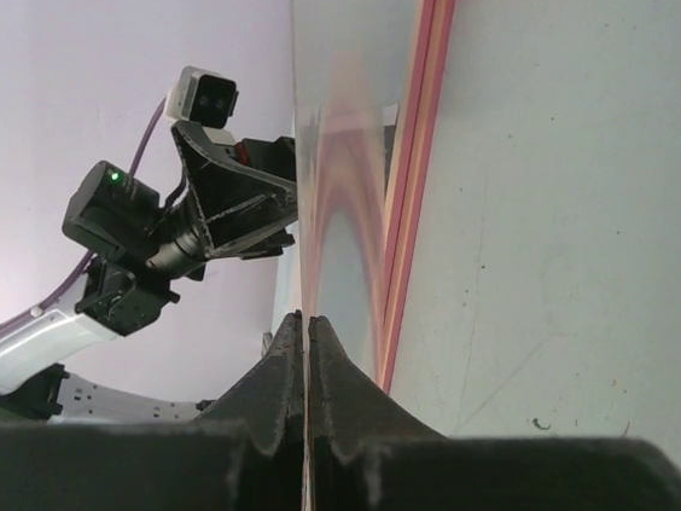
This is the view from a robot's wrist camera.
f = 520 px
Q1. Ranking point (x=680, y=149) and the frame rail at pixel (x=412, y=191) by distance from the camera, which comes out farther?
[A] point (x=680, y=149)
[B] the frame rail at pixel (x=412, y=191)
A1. B

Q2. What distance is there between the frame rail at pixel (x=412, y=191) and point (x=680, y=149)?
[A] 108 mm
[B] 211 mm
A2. B

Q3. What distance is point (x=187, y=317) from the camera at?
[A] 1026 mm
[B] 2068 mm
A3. A

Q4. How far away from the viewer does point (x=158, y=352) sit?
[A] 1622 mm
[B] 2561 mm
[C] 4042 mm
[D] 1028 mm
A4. D

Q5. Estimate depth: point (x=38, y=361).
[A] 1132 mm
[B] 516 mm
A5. B

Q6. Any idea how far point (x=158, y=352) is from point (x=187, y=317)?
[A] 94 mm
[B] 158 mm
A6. A

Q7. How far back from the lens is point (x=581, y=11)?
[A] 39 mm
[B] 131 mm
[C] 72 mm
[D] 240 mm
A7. D

